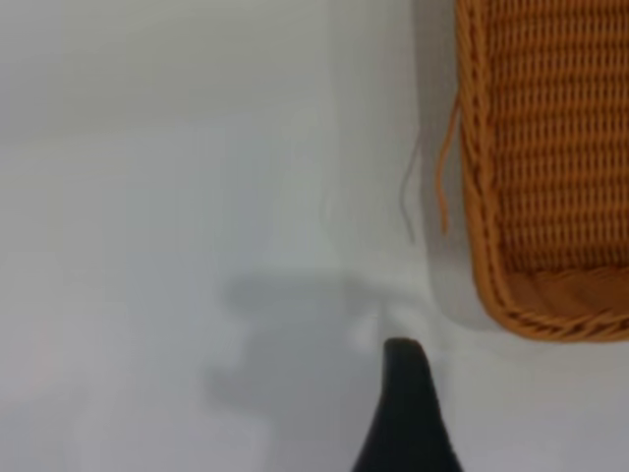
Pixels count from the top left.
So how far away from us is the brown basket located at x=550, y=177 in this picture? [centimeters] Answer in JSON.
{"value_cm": 43.1}
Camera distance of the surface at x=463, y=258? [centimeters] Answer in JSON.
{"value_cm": 43.7}
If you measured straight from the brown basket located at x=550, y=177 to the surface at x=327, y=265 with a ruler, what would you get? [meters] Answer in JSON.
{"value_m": 0.171}
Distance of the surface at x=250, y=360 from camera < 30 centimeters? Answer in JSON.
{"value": false}
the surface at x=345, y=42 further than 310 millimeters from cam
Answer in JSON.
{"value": true}
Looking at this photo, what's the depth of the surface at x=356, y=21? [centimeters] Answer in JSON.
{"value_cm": 45.8}
